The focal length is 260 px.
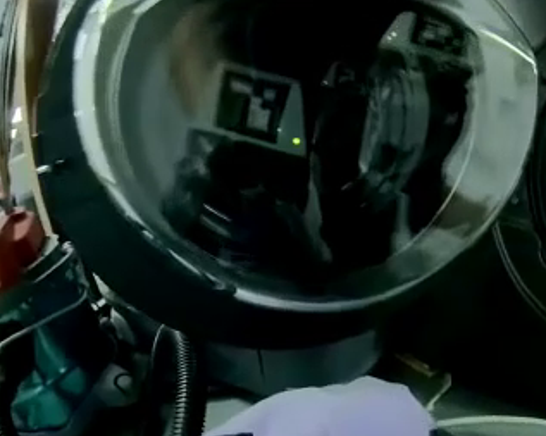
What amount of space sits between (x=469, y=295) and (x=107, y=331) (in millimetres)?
752

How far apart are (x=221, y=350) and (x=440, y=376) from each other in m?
0.442

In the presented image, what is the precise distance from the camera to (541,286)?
0.816 feet

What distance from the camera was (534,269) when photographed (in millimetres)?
257

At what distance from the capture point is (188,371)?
0.884ft

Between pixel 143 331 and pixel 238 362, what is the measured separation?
0.934ft

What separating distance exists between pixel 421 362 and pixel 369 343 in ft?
0.541

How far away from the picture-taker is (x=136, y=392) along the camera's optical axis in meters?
0.412

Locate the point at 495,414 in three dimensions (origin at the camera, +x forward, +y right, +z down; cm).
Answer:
(27.2, 41.1, 34.7)

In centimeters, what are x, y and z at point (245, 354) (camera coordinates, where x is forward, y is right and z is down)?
(37.9, -5.2, 20.9)

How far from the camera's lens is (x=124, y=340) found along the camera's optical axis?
0.623 m

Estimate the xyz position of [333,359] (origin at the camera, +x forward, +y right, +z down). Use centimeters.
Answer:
(36.2, 9.0, 22.2)

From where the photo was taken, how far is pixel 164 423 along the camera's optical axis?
1.299ft

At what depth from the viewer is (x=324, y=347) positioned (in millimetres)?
360

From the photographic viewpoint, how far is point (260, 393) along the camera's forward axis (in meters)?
0.390

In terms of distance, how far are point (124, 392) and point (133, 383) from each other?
0.023 metres

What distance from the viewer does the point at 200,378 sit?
0.273 metres
